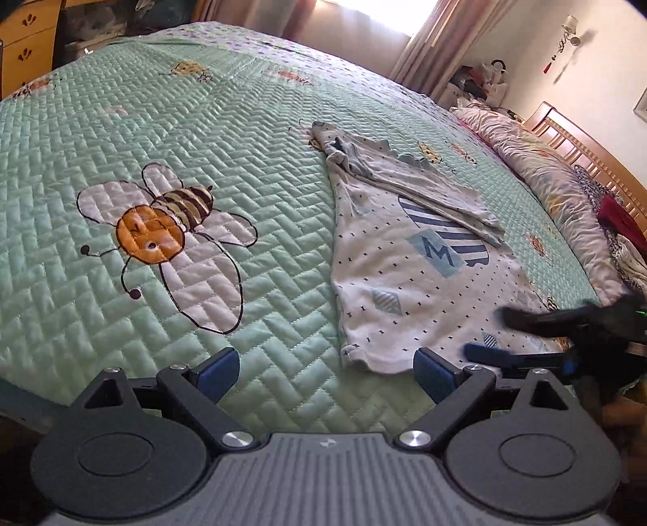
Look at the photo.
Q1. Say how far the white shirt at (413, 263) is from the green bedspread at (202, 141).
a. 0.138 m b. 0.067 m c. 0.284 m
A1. c

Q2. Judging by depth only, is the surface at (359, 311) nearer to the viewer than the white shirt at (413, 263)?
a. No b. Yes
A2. b

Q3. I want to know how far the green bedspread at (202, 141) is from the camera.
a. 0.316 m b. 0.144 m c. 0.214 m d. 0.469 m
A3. a

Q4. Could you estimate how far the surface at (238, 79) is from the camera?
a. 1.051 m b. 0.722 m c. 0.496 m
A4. c

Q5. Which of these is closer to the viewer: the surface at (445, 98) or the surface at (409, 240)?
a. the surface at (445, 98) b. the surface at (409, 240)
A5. b

